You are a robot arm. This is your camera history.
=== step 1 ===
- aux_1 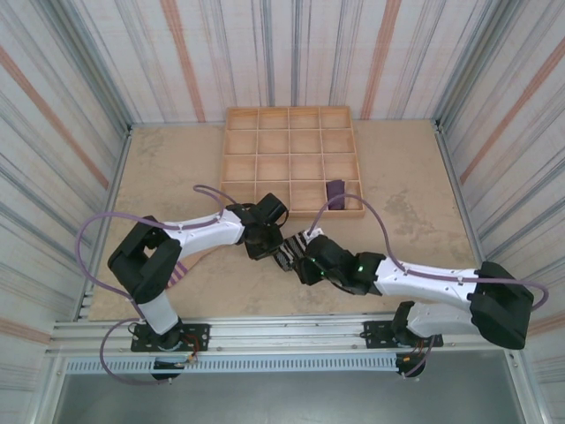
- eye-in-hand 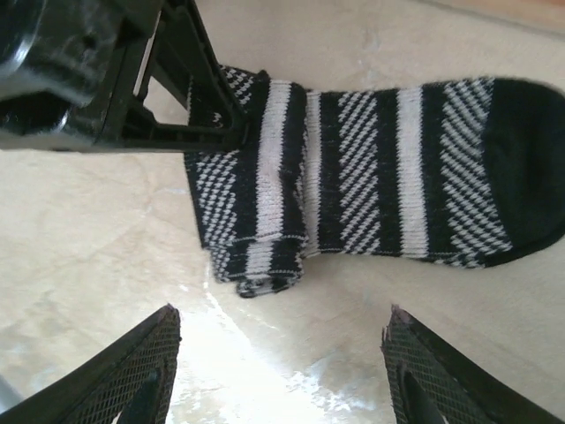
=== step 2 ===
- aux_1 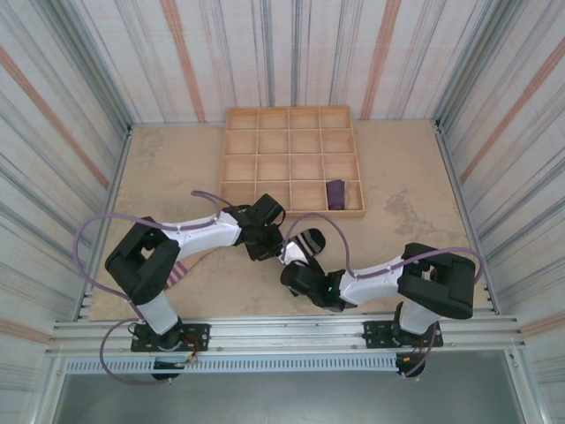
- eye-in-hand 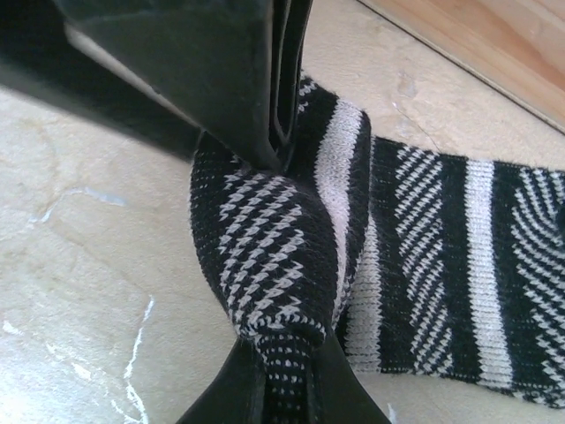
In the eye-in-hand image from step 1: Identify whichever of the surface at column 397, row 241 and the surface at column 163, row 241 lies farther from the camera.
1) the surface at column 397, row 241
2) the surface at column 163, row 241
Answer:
2
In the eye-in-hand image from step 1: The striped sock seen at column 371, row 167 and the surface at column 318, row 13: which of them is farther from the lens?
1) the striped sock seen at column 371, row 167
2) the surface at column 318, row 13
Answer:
2
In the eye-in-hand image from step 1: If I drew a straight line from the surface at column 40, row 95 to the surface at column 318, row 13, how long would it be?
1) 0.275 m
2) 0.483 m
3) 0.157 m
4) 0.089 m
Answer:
3
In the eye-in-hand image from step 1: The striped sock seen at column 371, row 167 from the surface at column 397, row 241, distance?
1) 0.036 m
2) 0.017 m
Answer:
1
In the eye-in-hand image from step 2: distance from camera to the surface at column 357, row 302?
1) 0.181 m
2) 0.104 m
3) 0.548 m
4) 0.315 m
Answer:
2
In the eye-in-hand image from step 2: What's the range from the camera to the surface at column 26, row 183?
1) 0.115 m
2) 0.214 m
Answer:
1
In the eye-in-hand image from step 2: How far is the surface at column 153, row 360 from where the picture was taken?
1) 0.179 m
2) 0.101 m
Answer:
2
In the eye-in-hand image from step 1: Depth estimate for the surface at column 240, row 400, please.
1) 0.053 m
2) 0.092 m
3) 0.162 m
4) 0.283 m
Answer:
3
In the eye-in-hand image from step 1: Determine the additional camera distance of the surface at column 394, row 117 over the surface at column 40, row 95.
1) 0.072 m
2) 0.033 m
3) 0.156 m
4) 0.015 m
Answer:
1
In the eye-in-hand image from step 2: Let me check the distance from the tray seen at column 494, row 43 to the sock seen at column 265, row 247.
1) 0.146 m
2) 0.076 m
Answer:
1
